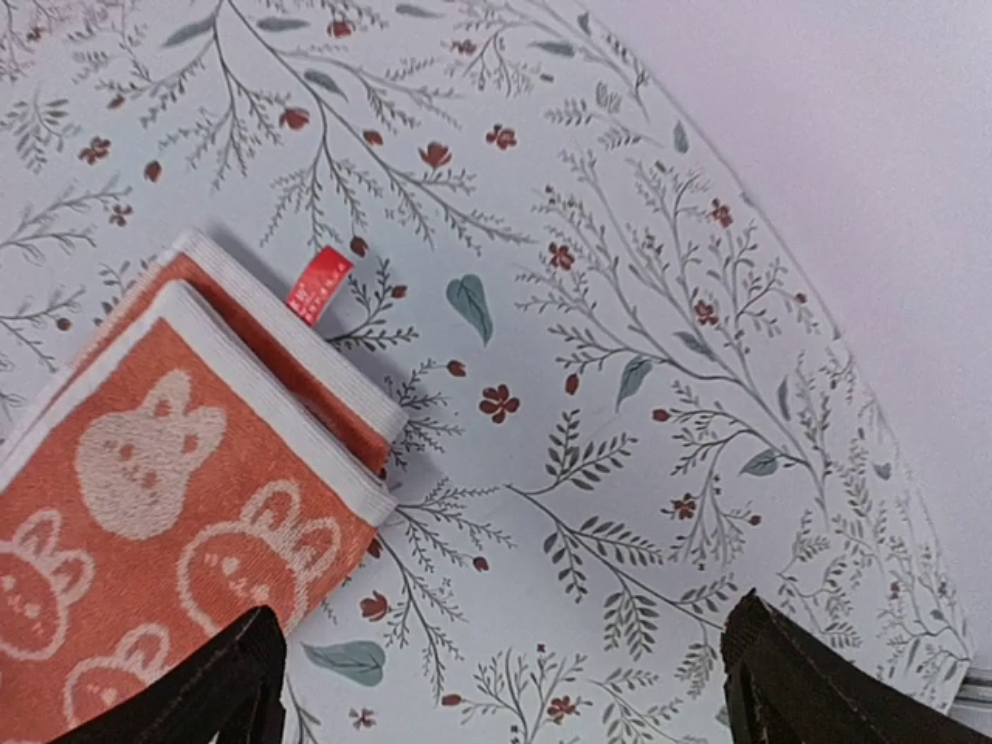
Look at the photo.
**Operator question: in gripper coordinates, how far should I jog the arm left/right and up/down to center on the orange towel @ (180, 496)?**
11.6 cm to the left and 2.4 cm down

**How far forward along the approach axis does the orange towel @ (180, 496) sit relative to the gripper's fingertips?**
6.6 cm

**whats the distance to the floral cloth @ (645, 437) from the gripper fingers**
16.9 cm

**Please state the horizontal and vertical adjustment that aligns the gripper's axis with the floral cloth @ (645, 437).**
7.0 cm to the right and 4.8 cm down

